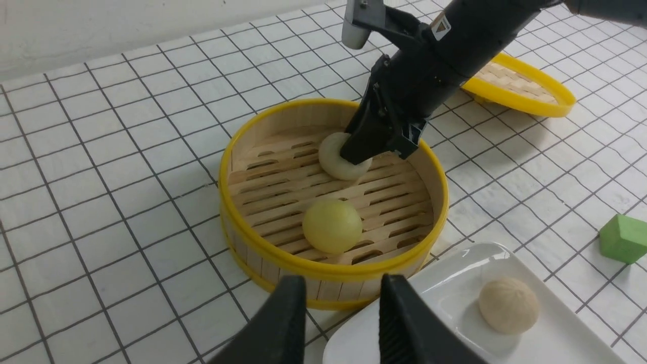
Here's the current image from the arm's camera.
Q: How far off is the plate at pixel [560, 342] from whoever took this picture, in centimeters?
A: 42.7 centimeters
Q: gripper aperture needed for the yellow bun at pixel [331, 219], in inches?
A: 2.1 inches
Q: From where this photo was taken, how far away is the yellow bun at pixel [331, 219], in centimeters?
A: 41.5 centimeters
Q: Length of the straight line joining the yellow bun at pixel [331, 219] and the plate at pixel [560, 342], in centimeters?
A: 24.3 centimeters
